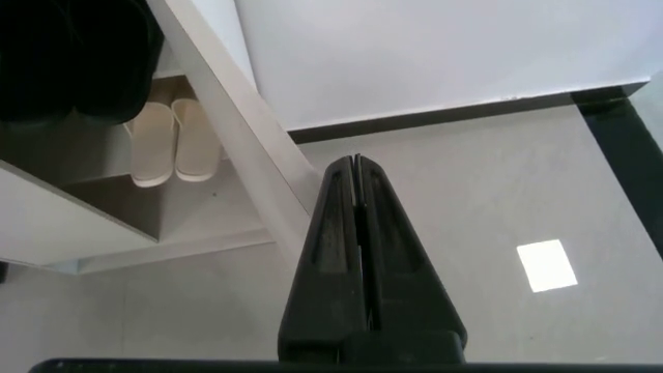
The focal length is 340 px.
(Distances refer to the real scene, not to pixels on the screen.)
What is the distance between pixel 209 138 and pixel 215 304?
0.45 m

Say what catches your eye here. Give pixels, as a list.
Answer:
- white slippers (174, 140)

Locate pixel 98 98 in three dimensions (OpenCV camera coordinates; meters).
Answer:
(-0.255, -0.096, 0.371)

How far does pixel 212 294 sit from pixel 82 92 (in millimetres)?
602

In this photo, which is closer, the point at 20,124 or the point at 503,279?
the point at 20,124

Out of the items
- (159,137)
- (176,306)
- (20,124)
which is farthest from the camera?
(176,306)

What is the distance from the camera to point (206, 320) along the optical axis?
82.6cm

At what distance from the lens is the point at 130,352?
2.611ft

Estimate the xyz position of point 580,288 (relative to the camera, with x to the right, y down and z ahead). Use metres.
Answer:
(0.662, 0.272, 0.886)

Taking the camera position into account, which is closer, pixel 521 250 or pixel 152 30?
pixel 152 30

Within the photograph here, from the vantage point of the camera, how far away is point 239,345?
806 mm

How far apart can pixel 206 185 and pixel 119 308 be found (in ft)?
1.23

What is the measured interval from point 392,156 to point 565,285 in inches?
22.39

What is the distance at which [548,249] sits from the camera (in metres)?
0.91

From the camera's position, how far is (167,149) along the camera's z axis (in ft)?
1.96

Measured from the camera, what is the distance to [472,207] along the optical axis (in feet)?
3.05

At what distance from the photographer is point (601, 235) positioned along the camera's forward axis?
923 millimetres

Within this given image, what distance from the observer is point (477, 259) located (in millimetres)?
897
